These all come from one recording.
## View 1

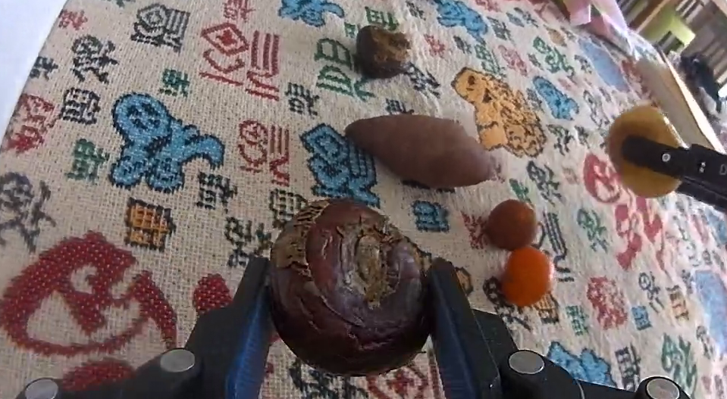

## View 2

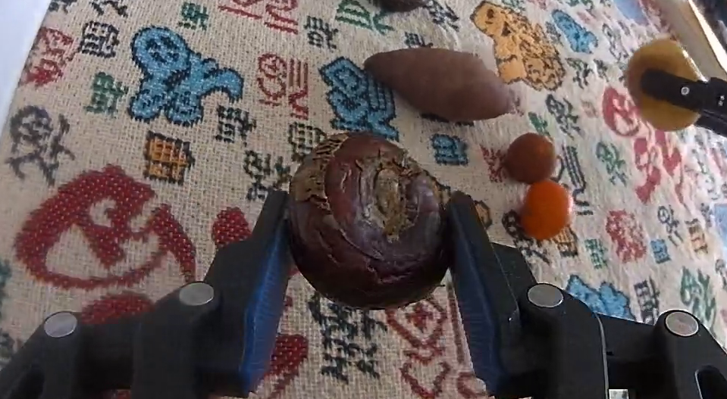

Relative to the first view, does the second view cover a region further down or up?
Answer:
down
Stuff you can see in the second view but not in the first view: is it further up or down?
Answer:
down
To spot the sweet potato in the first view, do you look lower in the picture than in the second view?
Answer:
yes
